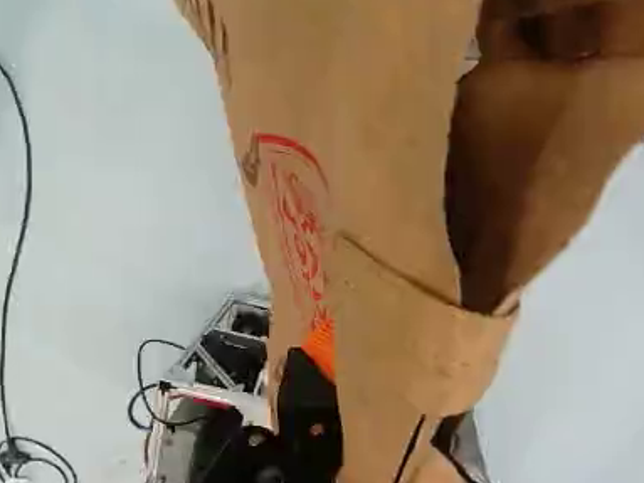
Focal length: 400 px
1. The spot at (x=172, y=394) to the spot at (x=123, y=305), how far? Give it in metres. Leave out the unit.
0.72
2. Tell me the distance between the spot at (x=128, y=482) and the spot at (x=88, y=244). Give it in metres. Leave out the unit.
0.94
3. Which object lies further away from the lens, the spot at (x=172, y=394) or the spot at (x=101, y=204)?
spot at (x=101, y=204)
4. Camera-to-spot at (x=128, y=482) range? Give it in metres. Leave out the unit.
1.52
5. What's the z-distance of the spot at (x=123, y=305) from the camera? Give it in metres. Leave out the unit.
1.37
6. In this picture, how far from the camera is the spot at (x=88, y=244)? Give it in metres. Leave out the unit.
1.33
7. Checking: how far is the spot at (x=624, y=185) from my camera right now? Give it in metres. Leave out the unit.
1.18
